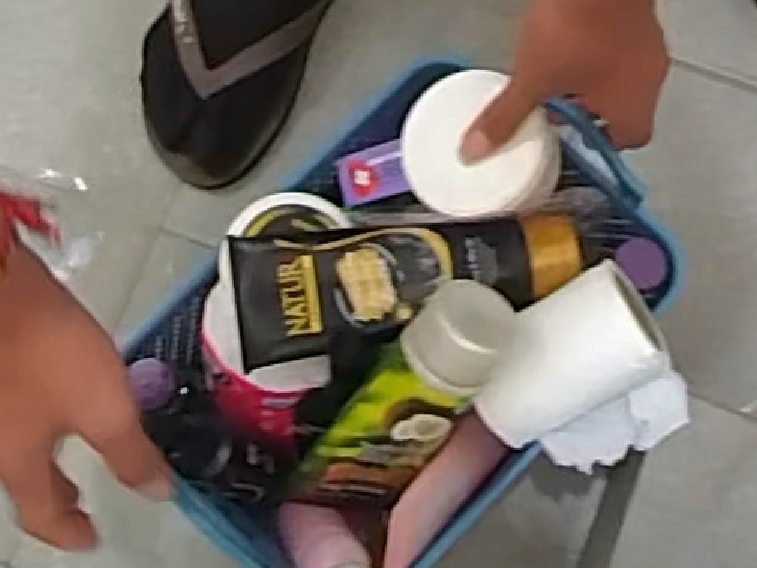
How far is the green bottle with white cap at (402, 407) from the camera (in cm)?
52.7
